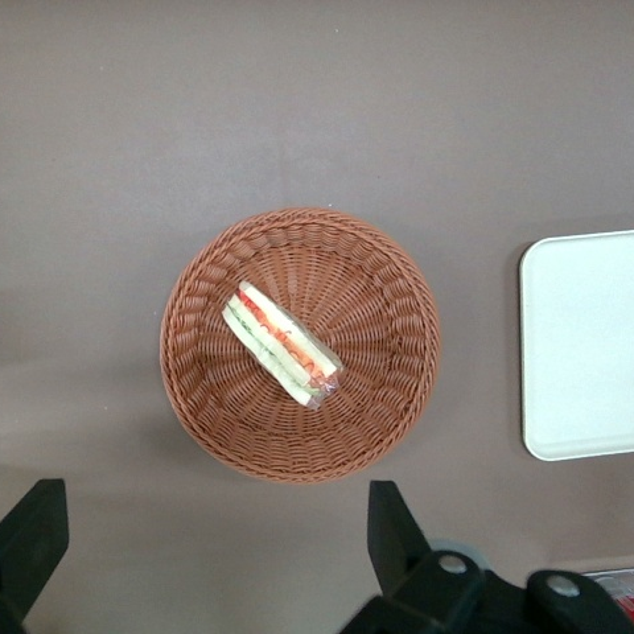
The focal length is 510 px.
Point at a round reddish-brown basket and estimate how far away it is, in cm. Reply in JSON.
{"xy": [322, 263], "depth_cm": 56.4}
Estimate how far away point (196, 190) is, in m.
0.56
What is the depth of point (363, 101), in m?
0.56
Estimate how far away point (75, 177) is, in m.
0.56
